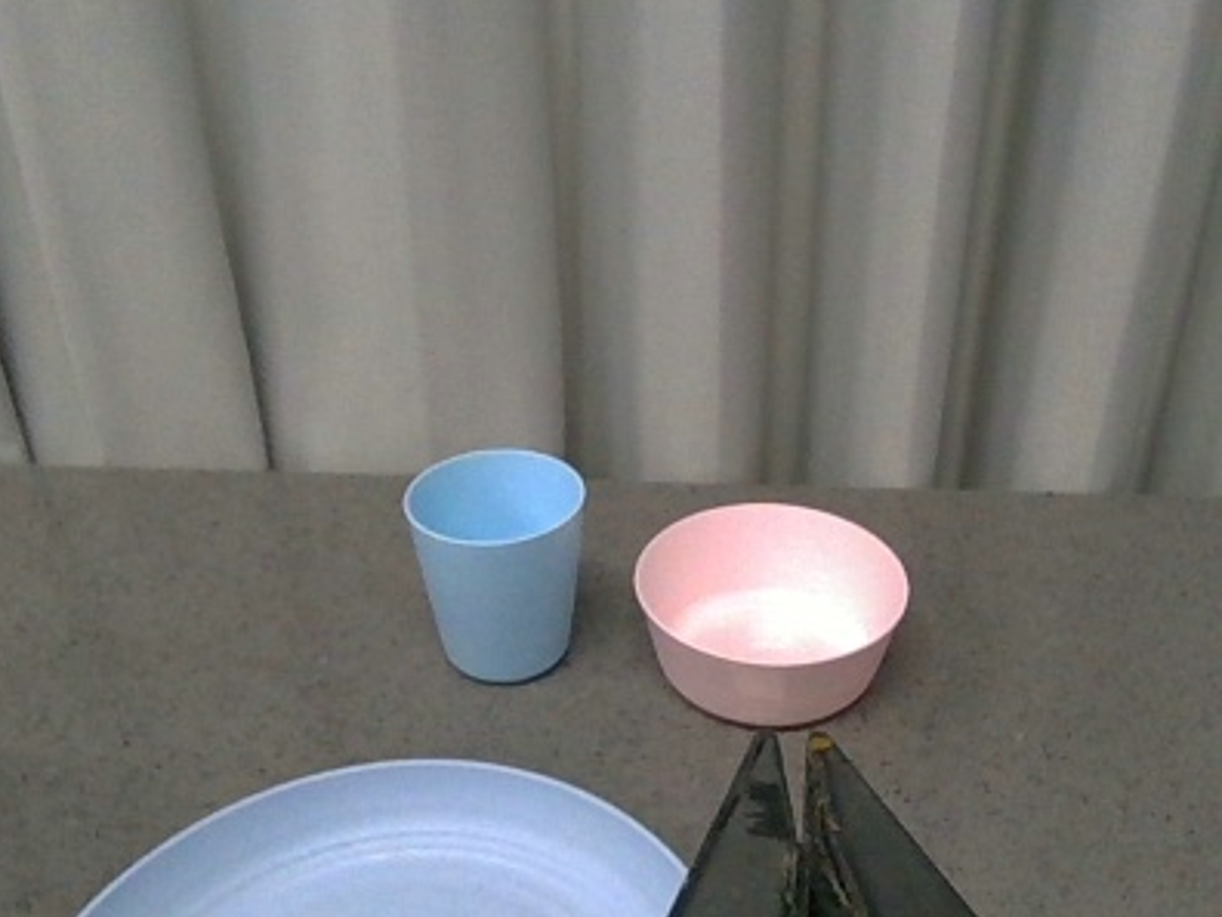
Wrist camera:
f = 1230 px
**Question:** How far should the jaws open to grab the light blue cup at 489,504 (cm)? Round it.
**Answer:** Approx. 6 cm

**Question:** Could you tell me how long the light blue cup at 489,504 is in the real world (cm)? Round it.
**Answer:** Approx. 11 cm

